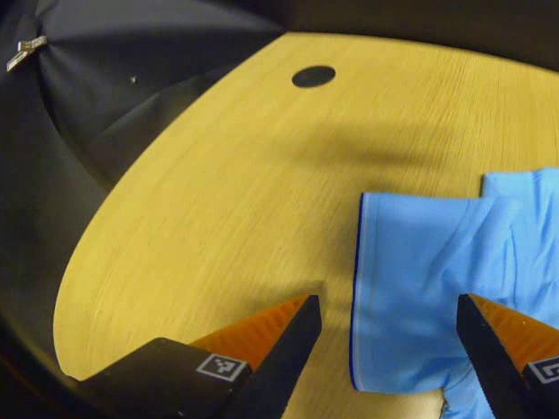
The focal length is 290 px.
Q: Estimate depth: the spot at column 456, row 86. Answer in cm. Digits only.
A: 22.2
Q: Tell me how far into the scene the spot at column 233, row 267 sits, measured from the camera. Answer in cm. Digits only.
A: 20.0
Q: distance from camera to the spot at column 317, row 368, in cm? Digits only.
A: 14.8
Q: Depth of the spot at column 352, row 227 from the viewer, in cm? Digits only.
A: 18.6
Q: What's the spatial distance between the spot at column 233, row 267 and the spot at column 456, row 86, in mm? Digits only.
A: 277
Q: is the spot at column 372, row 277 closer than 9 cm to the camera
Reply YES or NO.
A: NO.
